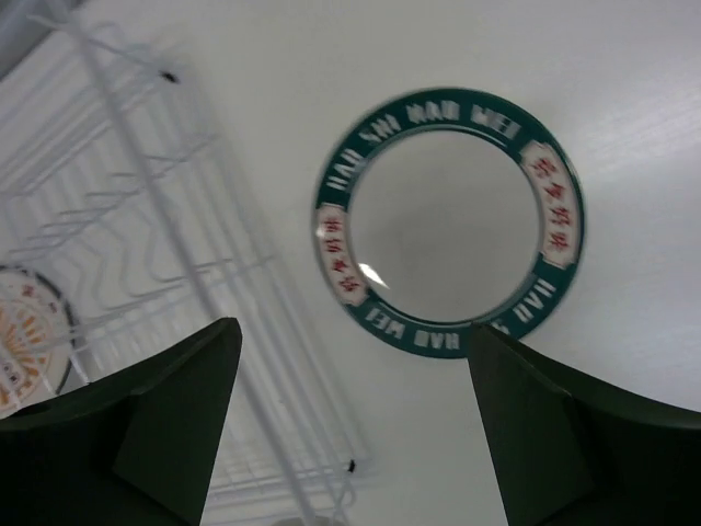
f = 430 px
Which is closest to the camera between the surface at (x=26, y=372) and the surface at (x=340, y=69)? Answer: That would be the surface at (x=340, y=69).
What depth would a depth sensor at the camera report for the surface at (x=401, y=106)? No need to be exact. Answer: Approximately 280mm.
Of the surface at (x=75, y=116) and the surface at (x=452, y=493), which one is farther from the camera? Answer: It's the surface at (x=75, y=116).
